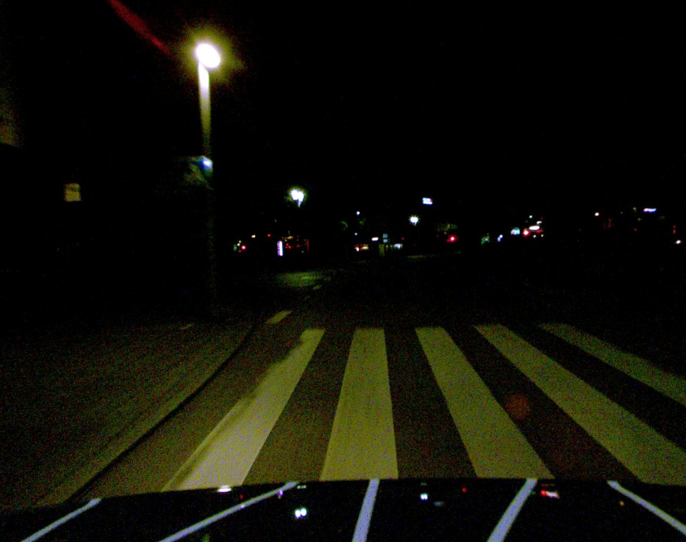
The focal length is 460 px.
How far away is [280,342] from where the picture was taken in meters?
7.82

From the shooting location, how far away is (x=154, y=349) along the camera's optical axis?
304 inches

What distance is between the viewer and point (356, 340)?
7.75 meters

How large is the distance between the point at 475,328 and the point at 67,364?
20.3 ft

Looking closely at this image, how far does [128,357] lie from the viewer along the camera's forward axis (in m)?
7.17

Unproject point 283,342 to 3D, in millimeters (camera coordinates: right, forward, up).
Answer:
(-983, 7864, -1168)

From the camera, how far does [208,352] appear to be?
23.8 feet

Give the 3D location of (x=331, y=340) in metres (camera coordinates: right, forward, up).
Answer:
(-0.19, 7.83, -1.15)

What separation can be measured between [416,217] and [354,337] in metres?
52.8

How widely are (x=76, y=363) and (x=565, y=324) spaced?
7.53m

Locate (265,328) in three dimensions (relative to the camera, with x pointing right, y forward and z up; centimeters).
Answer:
(-149, 920, -109)

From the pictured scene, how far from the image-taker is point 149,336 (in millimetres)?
8531

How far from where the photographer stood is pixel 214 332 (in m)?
8.71

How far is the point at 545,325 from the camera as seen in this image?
775 centimetres

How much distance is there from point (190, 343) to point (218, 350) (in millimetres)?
864

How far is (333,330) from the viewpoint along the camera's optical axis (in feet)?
28.2
